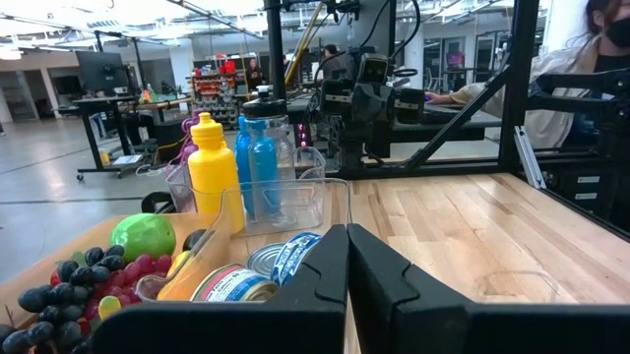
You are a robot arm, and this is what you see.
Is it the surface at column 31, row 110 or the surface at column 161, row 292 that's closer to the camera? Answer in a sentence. Between the surface at column 31, row 110 and the surface at column 161, row 292, the one closer to the camera is the surface at column 161, row 292.
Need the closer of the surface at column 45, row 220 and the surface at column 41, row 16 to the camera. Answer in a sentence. In the depth comparison of the surface at column 45, row 220 and the surface at column 41, row 16, the closer one is the surface at column 45, row 220.
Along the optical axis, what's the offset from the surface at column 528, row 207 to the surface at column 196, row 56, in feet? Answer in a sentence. Relative to the surface at column 528, row 207, the surface at column 196, row 56 is further back by 15.6 ft.
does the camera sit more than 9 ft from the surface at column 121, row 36 Yes
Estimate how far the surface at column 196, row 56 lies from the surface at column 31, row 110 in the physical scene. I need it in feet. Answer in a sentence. Taking depth into account, the surface at column 31, row 110 and the surface at column 196, row 56 are 10.8 ft apart.
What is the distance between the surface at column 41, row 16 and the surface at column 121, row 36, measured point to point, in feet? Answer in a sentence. In the real scene, the surface at column 41, row 16 and the surface at column 121, row 36 are separated by 4.1 ft, point to point.
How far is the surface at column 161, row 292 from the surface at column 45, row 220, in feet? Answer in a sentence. The distance from the surface at column 161, row 292 to the surface at column 45, row 220 is 11.6 ft.
